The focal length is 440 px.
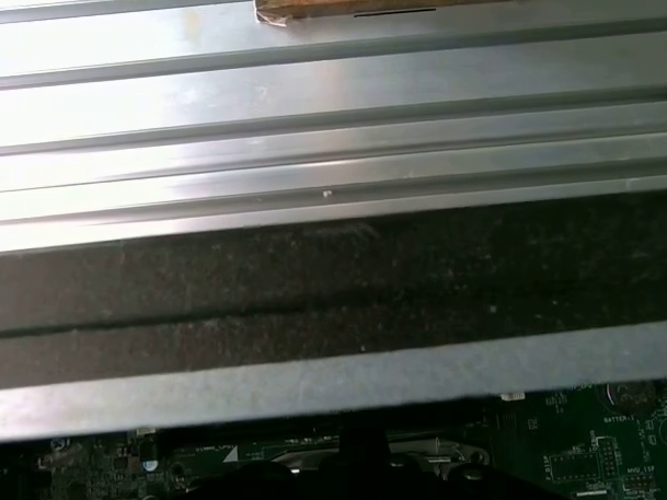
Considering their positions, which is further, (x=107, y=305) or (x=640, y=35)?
(x=640, y=35)

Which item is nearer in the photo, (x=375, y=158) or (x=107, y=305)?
(x=107, y=305)

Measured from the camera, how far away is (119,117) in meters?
0.231

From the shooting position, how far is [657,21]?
9.31 inches

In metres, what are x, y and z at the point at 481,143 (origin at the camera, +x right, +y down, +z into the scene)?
(0.078, -0.056, 0.230)

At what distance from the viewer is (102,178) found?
227mm

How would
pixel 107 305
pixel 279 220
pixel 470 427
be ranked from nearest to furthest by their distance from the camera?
pixel 107 305, pixel 470 427, pixel 279 220

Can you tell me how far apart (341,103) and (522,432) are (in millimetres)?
180

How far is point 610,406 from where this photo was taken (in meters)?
0.182

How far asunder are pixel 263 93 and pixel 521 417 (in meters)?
0.200

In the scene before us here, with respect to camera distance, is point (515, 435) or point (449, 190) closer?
point (515, 435)

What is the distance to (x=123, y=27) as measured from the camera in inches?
9.36

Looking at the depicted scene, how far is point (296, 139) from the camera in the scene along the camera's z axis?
22.9cm

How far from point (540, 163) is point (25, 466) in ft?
0.916

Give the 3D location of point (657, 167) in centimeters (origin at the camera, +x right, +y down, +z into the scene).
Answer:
(17.0, -4.3, 22.8)

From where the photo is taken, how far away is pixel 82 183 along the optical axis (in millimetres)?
227

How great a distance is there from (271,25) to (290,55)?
1.9 centimetres

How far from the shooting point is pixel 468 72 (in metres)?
0.233

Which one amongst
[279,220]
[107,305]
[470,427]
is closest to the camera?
[107,305]

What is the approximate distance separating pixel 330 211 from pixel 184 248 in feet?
0.612

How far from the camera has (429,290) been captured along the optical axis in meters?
0.042

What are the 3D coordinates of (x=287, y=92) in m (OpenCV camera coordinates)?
(-0.024, -0.084, 0.232)

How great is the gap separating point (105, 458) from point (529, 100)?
0.267 meters
